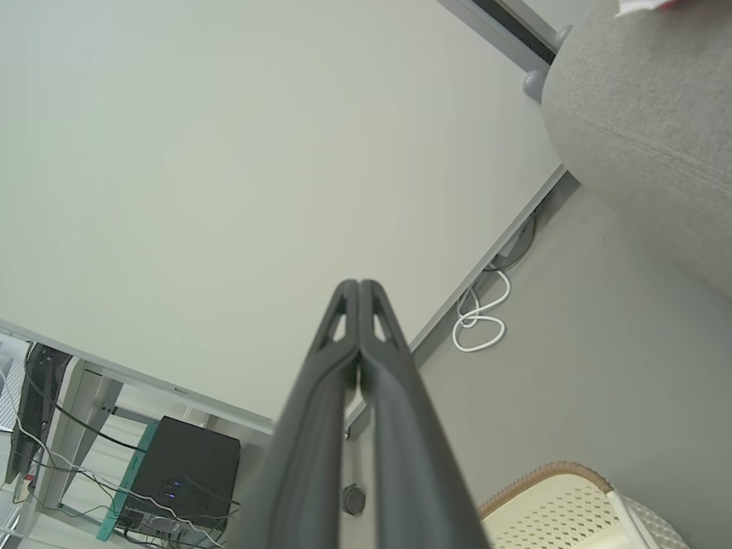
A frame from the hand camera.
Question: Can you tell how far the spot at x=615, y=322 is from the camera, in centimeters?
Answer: 58.3 centimeters

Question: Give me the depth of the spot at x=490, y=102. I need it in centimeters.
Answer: 66.1 centimeters

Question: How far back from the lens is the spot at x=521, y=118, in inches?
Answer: 26.8 inches

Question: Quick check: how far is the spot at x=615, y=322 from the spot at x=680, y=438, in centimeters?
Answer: 18.3 centimeters

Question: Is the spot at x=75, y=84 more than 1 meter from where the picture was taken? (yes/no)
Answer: No

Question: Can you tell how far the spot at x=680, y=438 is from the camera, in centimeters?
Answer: 44.6 centimeters

